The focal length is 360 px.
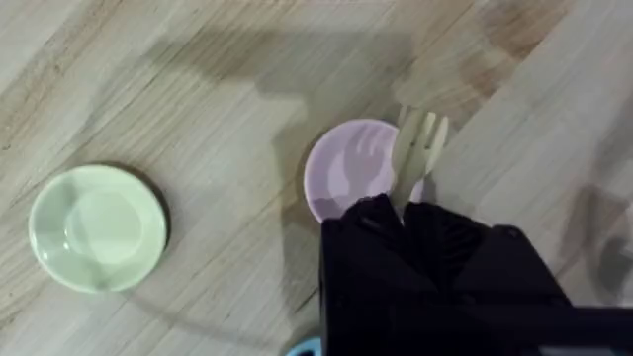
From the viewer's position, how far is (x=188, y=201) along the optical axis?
9.17 inches

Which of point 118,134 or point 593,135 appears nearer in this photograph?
point 118,134

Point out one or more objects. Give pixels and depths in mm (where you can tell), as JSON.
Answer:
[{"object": "fork", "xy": [415, 153]}, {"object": "pink plate", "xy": [346, 178], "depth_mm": 237}]

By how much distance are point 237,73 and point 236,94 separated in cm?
1.3

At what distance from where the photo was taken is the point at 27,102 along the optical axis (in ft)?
0.711

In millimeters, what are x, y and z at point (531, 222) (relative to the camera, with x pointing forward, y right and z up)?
(261, 158, -29)

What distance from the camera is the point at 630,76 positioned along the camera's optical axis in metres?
0.256

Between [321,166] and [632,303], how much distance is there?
26.6 cm

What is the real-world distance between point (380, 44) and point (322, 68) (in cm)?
4.1

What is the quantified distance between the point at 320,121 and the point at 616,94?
0.213 m

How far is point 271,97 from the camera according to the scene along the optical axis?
232mm

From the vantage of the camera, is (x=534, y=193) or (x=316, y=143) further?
(x=534, y=193)

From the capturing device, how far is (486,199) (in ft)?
0.837

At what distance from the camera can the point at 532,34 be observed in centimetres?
24.5

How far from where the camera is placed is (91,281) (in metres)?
0.223

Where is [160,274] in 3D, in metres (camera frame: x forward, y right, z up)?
(0.236, -0.100, -0.061)

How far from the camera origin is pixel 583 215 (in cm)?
26.5
